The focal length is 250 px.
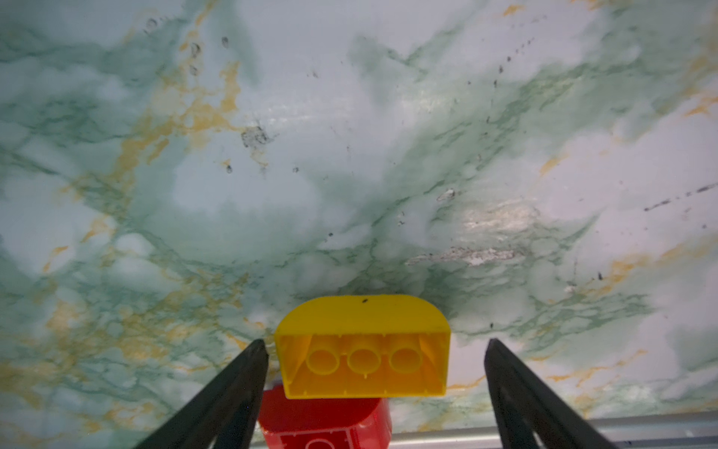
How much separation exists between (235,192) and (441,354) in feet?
0.328

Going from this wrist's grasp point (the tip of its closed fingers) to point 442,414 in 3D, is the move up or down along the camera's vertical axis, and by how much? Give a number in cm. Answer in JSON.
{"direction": "down", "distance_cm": 5.4}

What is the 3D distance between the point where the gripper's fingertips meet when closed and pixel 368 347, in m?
0.003

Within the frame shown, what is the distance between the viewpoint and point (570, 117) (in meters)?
0.089

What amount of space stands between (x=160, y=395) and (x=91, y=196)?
0.105 m

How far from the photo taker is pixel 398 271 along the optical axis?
11.0 centimetres

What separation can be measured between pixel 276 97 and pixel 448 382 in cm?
14.7

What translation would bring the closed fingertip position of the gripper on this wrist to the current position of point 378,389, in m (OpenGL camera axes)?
(0.003, -0.017, -0.007)

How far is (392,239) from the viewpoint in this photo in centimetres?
10.5

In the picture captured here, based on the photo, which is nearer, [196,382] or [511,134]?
[511,134]

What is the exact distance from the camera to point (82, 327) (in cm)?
12.1

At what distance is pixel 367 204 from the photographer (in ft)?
0.328

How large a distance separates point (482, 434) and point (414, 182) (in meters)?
0.144

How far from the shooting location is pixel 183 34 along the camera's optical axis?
0.082m

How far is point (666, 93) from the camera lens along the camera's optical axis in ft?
0.283

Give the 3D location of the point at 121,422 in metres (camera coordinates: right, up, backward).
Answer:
(-0.143, -0.113, -0.142)

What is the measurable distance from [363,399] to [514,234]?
95 millimetres

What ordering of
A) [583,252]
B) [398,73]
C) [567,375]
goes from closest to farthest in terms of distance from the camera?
[398,73], [583,252], [567,375]

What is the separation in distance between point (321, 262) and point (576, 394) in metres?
0.148

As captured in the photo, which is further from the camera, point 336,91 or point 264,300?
point 264,300

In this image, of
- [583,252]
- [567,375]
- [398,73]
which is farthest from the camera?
[567,375]

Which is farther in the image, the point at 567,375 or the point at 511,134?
the point at 567,375

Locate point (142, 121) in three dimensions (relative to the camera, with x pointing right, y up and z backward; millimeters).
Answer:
(-84, 30, -91)

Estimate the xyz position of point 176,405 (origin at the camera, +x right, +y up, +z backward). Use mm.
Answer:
(-108, -100, -137)

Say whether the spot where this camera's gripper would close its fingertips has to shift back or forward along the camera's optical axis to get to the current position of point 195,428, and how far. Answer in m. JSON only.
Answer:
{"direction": "back", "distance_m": 0.034}

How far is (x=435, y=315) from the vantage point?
97 millimetres

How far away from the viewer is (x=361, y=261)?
0.355 feet
